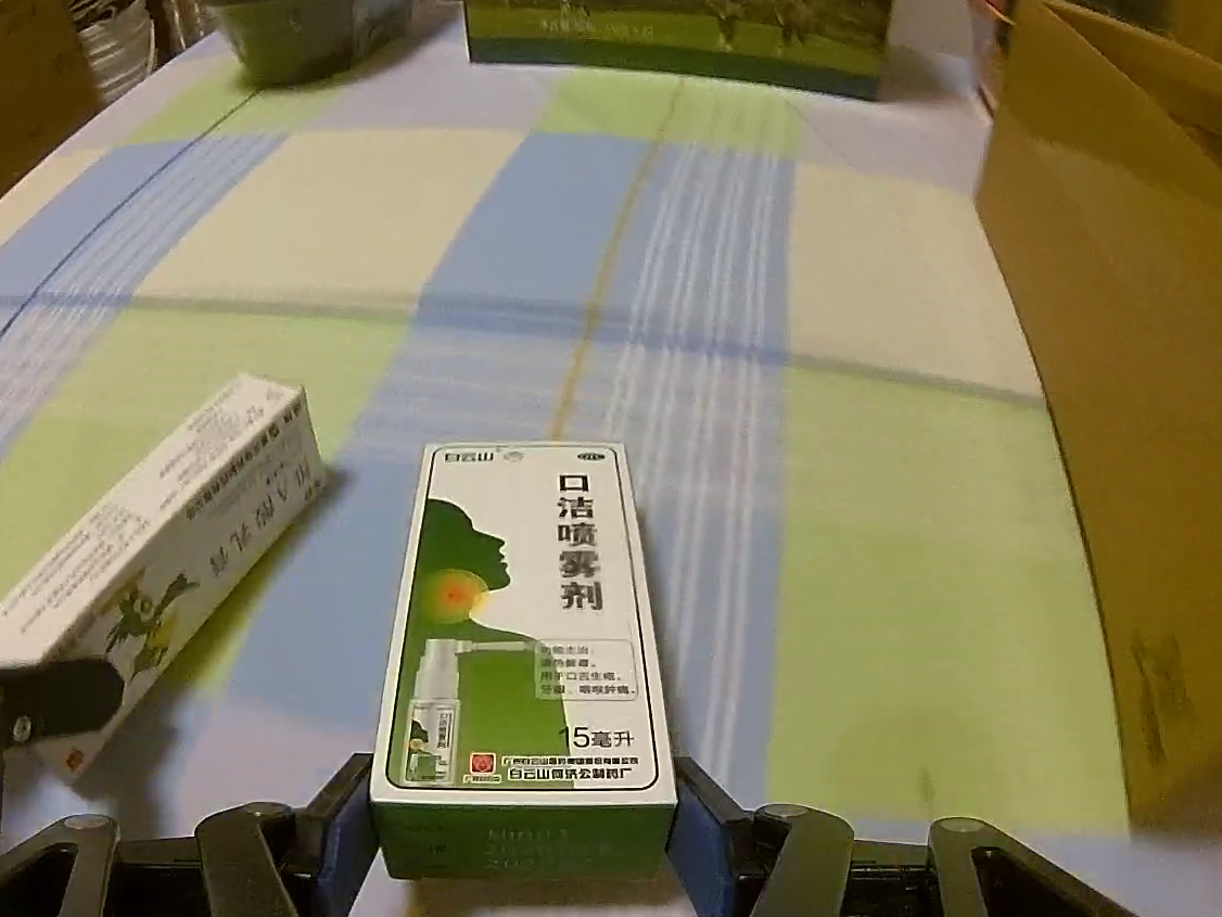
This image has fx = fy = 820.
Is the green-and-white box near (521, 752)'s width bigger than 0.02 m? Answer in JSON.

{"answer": true}

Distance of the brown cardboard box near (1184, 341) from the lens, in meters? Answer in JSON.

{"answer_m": 0.161}

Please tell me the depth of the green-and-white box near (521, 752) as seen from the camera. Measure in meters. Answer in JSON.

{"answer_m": 0.132}

